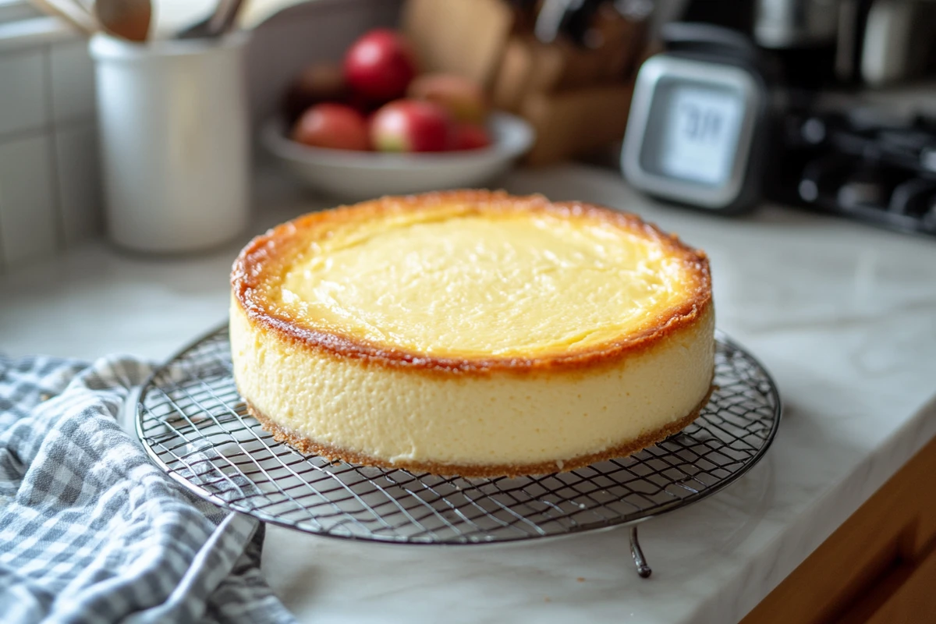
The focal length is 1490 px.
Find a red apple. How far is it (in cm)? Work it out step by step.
Pixel: (411, 127)
Edge pixels: (370, 126), (453, 128)
Size in pixels = sqrt((453 - 370)^2 + (128 - 126)^2) = 83 px
Physical size ≈ 6.3 cm
Depth = focal length * physical size / size in pixels = 1490 * 6.3 / 83 = 113.1 cm
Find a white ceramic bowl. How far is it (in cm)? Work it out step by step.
Pixel: (399, 167)
Edge pixels: (287, 167), (529, 148)
Size in pixels = sqrt((529 - 287)^2 + (167 - 148)^2) = 243 px
Physical size ≈ 18.3 cm
Depth = focal length * physical size / size in pixels = 1490 * 18.3 / 243 = 112.2 cm
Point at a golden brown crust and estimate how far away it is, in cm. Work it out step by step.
Pixel: (459, 366)
Edge pixels: (231, 280), (710, 295)
Size in pixels = sqrt((710 - 231)^2 + (295 - 280)^2) = 479 px
Physical size ≈ 26.4 cm
Depth = focal length * physical size / size in pixels = 1490 * 26.4 / 479 = 82.1 cm
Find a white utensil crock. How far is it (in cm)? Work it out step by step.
Pixel: (172, 141)
Edge pixels: (167, 40), (179, 249)
Size in pixels = sqrt((179 - 167)^2 + (249 - 40)^2) = 209 px
Physical size ≈ 14.6 cm
Depth = focal length * physical size / size in pixels = 1490 * 14.6 / 209 = 104.1 cm
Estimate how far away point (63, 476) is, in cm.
78.7
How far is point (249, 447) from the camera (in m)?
0.81
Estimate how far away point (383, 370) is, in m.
0.76
